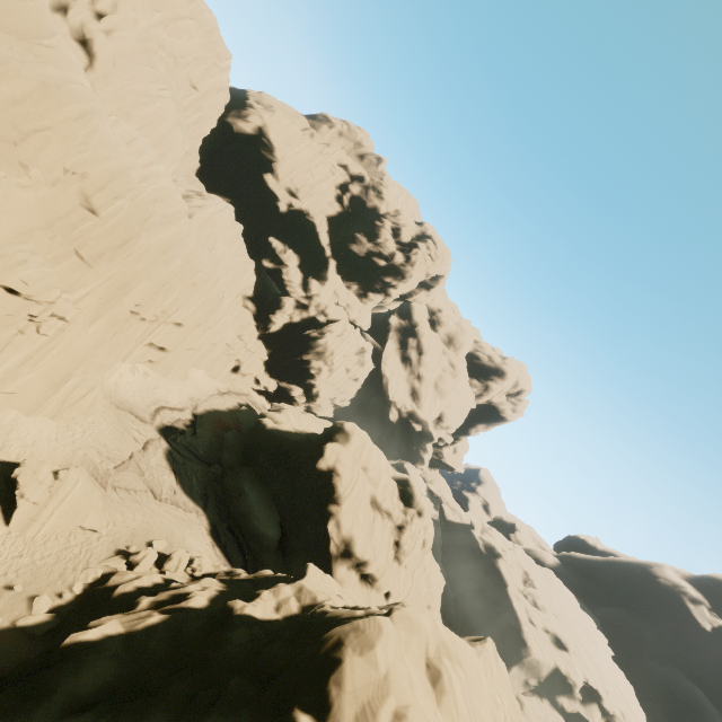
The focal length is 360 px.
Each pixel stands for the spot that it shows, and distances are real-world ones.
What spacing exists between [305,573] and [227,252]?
35.7 m

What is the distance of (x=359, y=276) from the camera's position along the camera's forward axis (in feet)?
184

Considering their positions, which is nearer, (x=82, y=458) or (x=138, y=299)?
(x=82, y=458)

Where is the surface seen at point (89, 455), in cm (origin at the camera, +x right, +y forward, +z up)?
(-1556, 2070, -540)

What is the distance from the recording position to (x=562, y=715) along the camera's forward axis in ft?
136

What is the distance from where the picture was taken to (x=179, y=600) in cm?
1457

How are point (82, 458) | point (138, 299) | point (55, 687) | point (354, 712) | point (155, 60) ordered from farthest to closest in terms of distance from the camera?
point (155, 60) > point (138, 299) > point (82, 458) > point (55, 687) > point (354, 712)

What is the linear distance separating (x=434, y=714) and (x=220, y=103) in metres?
59.6

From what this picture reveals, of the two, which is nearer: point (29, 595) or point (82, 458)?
point (29, 595)

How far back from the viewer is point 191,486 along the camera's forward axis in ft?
85.6

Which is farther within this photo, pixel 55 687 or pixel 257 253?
pixel 257 253

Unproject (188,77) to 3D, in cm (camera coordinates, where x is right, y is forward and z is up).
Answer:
(-1958, 4109, 3230)

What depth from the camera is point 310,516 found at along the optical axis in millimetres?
30016

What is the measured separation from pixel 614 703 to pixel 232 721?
58.9 meters

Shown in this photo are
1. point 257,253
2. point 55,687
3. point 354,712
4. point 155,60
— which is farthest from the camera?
point 257,253

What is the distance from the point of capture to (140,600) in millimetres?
14148

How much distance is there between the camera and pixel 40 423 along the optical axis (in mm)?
19328

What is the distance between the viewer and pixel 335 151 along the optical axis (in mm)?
58188

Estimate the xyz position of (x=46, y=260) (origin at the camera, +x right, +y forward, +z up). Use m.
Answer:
(-16.66, 19.14, 5.35)

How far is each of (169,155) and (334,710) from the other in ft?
131

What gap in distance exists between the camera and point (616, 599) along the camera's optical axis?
7069cm

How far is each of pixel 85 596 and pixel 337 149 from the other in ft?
205

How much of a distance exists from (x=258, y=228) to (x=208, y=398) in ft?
86.7
